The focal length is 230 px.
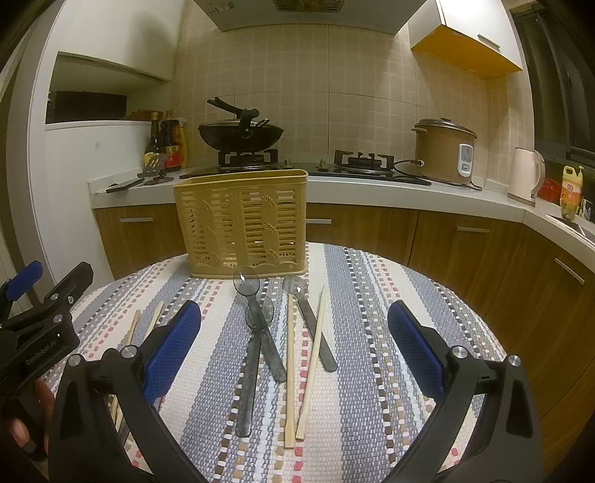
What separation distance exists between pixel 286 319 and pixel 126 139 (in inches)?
36.08

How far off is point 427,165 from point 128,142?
117.9cm

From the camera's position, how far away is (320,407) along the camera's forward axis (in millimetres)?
153

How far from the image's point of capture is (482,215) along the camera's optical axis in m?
0.485

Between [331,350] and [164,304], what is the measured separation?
0.741 feet

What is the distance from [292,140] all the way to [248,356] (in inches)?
38.85

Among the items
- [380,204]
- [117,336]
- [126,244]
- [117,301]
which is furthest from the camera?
[126,244]

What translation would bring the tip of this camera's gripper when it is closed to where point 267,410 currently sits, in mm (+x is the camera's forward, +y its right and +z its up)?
(22, -25, -102)

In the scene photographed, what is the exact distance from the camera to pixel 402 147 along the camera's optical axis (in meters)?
0.969

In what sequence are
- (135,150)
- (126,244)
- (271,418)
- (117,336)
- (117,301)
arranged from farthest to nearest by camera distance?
(135,150), (126,244), (117,301), (117,336), (271,418)

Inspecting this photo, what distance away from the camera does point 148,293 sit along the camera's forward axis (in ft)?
0.954

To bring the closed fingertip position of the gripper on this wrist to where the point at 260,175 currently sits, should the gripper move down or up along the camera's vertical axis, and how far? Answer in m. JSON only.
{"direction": "up", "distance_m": 0.138}

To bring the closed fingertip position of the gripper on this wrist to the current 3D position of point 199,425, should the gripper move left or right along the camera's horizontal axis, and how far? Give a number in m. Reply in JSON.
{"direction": "left", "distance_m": 0.079}

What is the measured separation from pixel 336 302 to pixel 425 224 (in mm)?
399

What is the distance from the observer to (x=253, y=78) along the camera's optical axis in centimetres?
87.5

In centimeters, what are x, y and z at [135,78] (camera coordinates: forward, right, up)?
(65.8, -75.1, 76.3)

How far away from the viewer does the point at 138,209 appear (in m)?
0.537

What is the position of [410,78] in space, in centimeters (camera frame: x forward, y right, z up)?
(81.6, 57.1, 81.7)

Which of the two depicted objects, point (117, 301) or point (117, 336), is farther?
point (117, 301)

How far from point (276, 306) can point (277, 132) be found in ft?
2.081

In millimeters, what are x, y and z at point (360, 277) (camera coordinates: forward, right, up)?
(327, 95, -52)

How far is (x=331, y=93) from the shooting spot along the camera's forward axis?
893 millimetres

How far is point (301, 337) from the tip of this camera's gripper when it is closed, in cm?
11.9

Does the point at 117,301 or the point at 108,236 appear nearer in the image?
the point at 117,301

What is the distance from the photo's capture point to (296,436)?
0.126 m

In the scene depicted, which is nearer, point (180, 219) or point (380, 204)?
point (180, 219)

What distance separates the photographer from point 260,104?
928 millimetres
